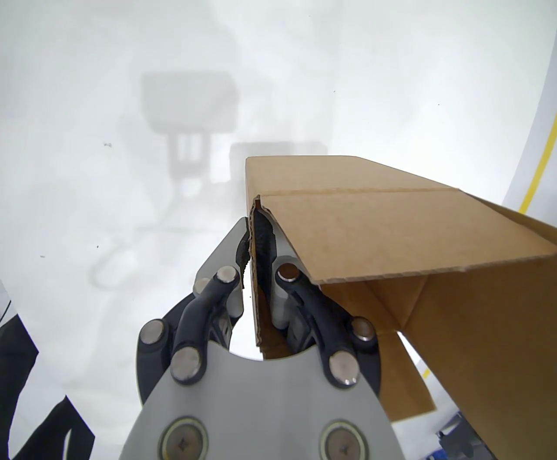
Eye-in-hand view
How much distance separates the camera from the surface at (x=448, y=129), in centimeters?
The estimated depth of the surface at (x=448, y=129) from the camera is 21.7 centimeters.
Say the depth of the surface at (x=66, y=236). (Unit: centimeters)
The range from the camera to the surface at (x=66, y=236) is 18.6 centimeters.
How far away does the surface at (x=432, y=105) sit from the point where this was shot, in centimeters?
The surface at (x=432, y=105) appears at a camera distance of 20.4 centimeters.
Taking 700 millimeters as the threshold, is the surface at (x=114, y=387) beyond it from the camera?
no
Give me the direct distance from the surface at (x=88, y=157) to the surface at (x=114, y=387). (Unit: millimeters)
distance from the surface at (x=88, y=157) to the surface at (x=114, y=387) is roughly 311 millimeters
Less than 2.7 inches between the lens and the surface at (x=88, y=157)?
no
